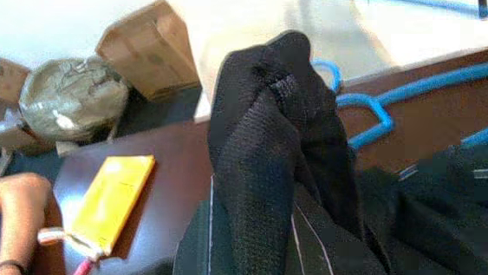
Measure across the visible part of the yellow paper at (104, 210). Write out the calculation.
Actual size ≈ 13.8 cm
Edges: (87, 244), (131, 157)
Apparent size = √((131 - 87)² + (244 - 157)²) = 97 px
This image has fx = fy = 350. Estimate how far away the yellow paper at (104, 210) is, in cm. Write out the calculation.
Distance = focal length × actual size / apparent size = 350 × 13.8 / 97 = 49.8 cm
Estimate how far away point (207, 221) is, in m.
0.071
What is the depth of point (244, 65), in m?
0.095
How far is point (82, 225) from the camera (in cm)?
51.1
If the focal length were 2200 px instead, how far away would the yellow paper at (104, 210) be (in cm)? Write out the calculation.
Distance = focal length × actual size / apparent size = 2200 × 13.8 / 97 = 313.0 cm
